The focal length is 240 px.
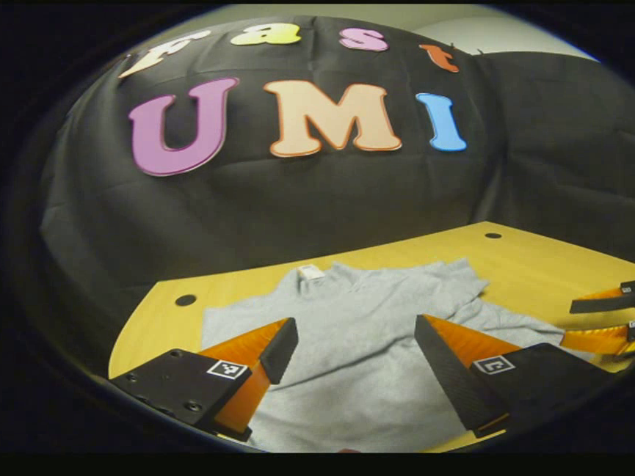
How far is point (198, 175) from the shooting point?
47.2 centimetres

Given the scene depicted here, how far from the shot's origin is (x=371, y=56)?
0.479 meters

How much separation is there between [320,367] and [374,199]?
1.650 feet

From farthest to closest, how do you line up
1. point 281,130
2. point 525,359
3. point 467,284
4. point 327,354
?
point 281,130, point 467,284, point 327,354, point 525,359

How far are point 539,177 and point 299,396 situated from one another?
95.6cm

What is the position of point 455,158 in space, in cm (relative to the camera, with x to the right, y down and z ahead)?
(43.1, -29.4, 61.3)

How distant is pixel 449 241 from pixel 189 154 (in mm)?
713

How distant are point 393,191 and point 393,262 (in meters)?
0.238

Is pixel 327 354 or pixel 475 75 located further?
pixel 475 75

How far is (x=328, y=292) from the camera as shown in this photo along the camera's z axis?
0.415m

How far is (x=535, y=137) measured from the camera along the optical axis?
475mm

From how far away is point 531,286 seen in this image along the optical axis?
0.289 meters

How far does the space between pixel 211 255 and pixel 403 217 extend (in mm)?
545

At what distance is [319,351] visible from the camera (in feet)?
0.818

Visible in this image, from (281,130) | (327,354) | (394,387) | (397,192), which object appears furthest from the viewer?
(397,192)

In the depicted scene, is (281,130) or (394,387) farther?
(281,130)

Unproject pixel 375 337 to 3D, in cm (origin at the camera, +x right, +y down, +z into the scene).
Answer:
(6.7, 14.0, 25.7)

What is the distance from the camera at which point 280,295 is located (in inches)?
16.04

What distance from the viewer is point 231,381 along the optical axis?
6.8cm

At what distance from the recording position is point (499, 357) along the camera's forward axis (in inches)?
2.43

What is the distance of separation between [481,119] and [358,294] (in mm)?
793

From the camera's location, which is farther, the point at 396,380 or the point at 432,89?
the point at 432,89

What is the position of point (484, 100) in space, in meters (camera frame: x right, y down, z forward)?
(0.568, -0.570, 0.537)
